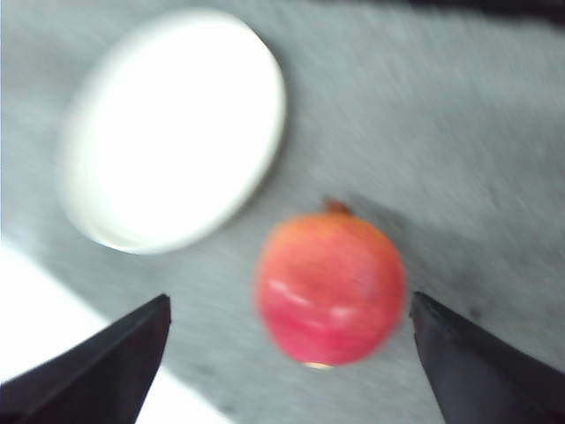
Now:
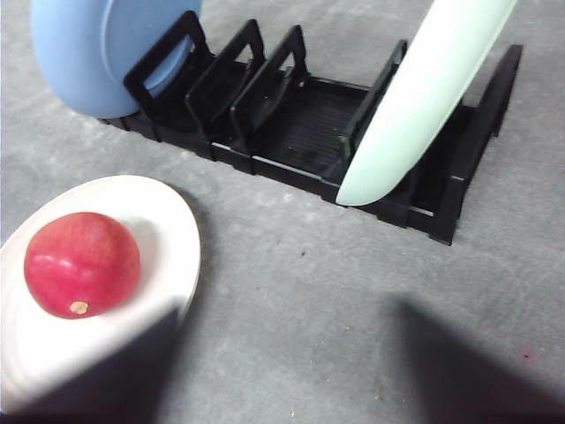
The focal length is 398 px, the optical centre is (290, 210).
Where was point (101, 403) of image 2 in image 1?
on the gripper
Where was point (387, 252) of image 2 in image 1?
[496, 52]
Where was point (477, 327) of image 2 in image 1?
out of view
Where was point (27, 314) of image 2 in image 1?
[118, 170]
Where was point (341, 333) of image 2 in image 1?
[444, 147]
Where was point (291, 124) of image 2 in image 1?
out of view
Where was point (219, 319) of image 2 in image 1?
[306, 151]
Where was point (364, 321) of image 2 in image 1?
[471, 132]
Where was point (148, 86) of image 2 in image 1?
out of view
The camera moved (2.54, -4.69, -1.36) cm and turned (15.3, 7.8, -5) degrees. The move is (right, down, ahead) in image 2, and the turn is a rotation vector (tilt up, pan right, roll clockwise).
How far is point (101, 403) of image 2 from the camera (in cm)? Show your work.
Same point in image 1: it moves with the camera, so can't triangulate
Depth ≈ 7.0 cm
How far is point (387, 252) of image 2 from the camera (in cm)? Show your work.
Same point in image 1: (496, 52)
Lens distortion: small
Corrected for the turn = (496, 52) rotated by (-15.3, -7.8, 5) degrees = (429, 185)
Parallax in y = 185 - 252 = -67 px
Pixels from centre = 185 - 210 = -25 px
Depth = (focal length · move down - pixels from centre · move ahead) / parallax = (398 · (-4.69) - (-25) · (-1.36)) / (-67) = (-1866.62 - 34) / (-67) = -1900.62 / (-67) = 28.4 cm
